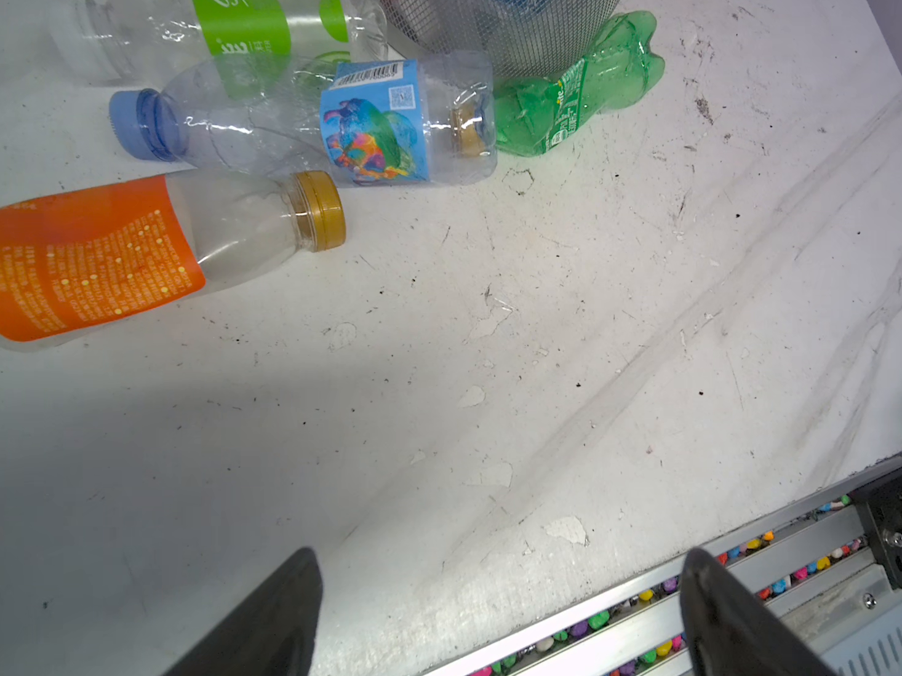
[request] Using column numbers that increase to the right, is the column of the all-green bottle near (x=542, y=109) the smaller number compared with the blue-capped bottle near (x=370, y=122)?
[reply] no
[request] From the camera's view, does putting your hand on the right side of the all-green bottle near (x=542, y=109) and pushing move the all-green bottle near (x=542, y=109) toward the blue-capped bottle near (x=370, y=122)?
[reply] yes
